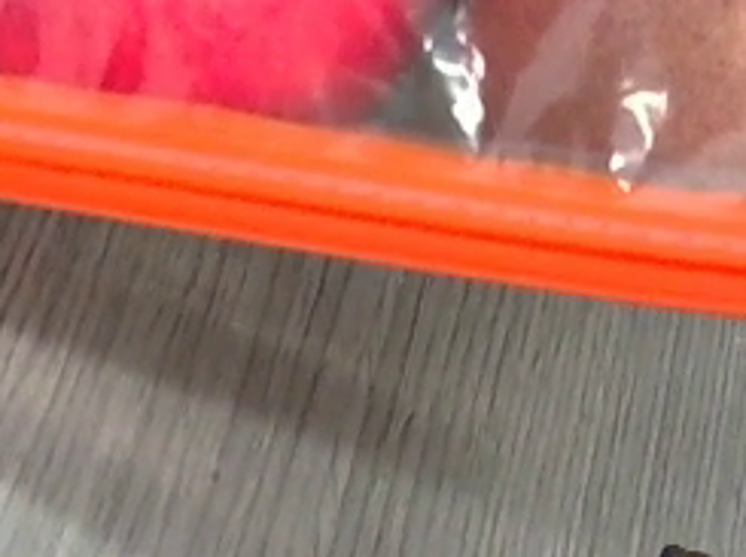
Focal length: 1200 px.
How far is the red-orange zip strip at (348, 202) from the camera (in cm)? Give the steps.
Actual size ≈ 1.2 cm
Opposite edges: (341, 255), (358, 135)
Apparent size = √((358 − 341)² + (255 − 135)²) = 121 px
Distance from the camera = focal length × actual size / apparent size = 1200 × 1.2 / 121 = 11.9 cm
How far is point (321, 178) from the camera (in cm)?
11.5
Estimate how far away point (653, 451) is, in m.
0.20
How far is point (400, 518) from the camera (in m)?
0.18
